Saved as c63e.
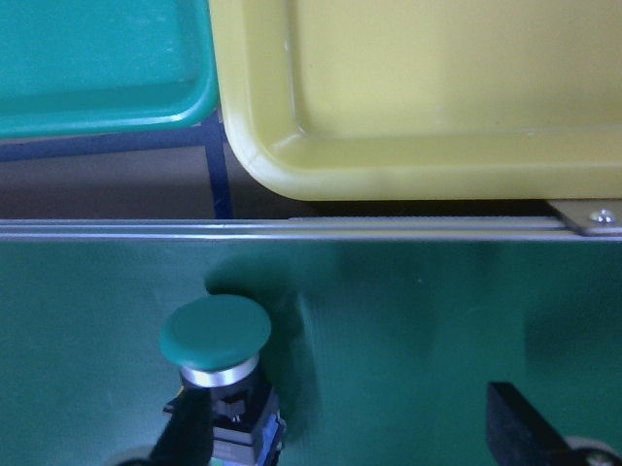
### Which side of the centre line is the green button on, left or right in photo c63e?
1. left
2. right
1.

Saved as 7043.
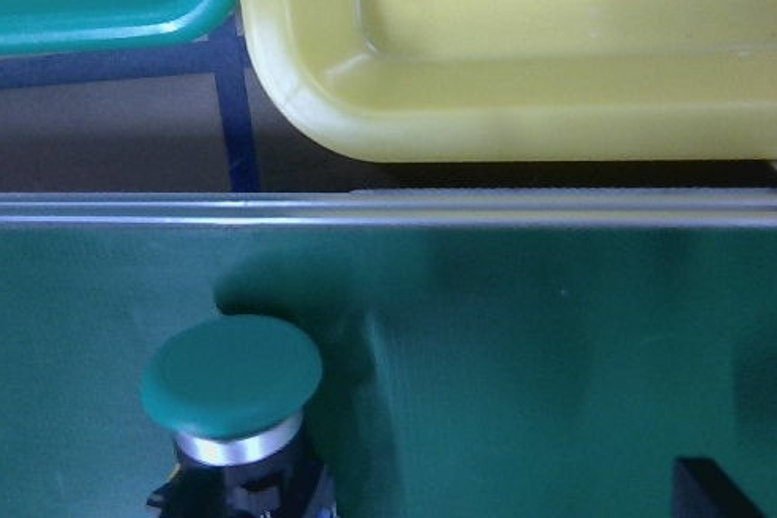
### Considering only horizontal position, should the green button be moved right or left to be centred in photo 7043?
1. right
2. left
1.

